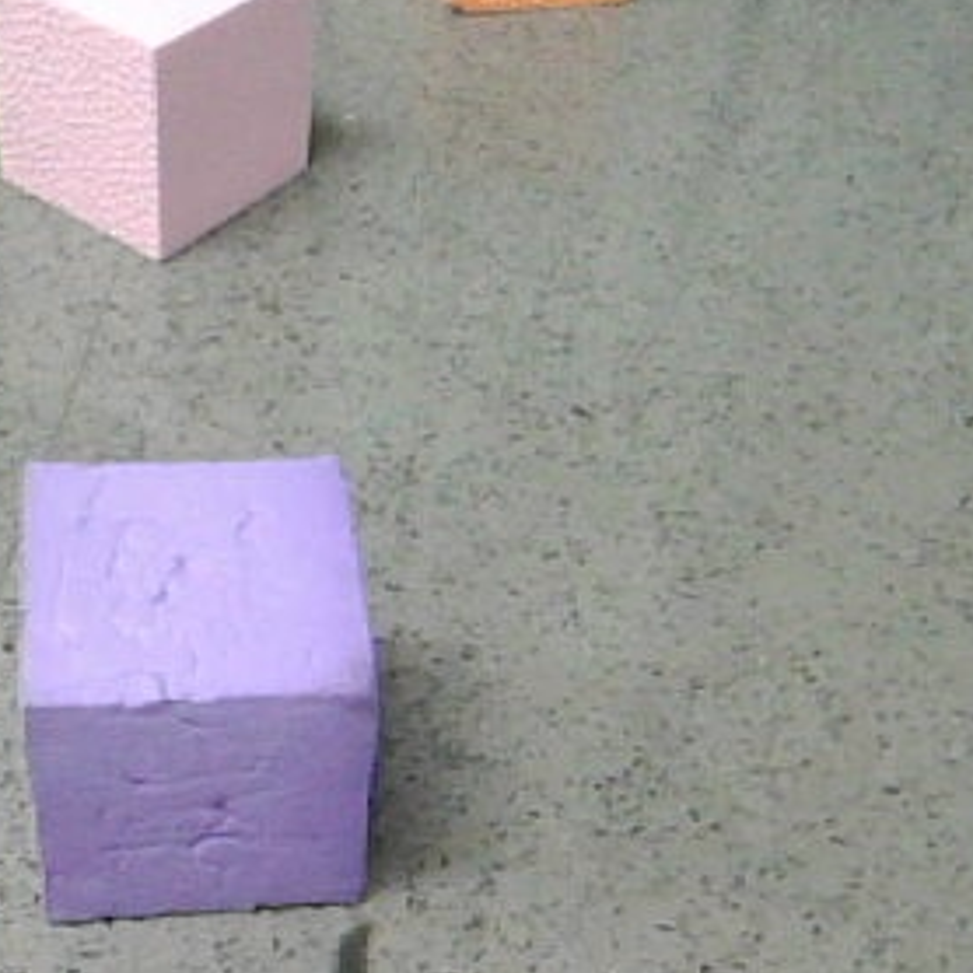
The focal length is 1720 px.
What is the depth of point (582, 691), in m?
0.357
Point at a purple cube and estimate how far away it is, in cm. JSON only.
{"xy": [201, 656], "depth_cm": 28.1}
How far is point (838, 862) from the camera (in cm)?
32.8
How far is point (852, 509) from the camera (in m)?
0.396
